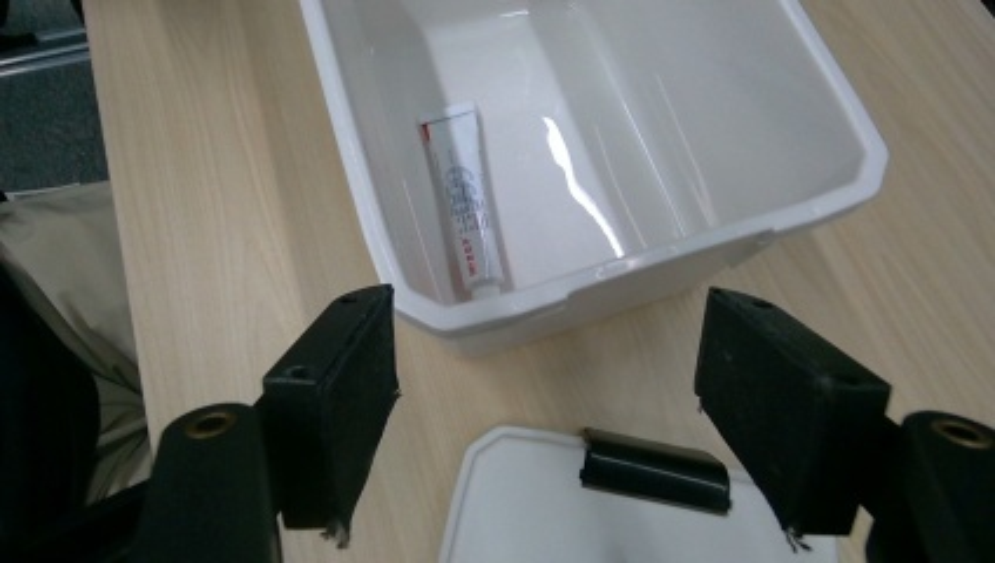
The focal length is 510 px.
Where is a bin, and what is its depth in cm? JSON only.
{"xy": [726, 106], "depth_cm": 24.7}
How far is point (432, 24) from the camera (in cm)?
33.3
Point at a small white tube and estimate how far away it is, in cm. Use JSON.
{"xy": [465, 195], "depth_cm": 30.5}
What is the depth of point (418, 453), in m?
0.263
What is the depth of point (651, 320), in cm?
29.0
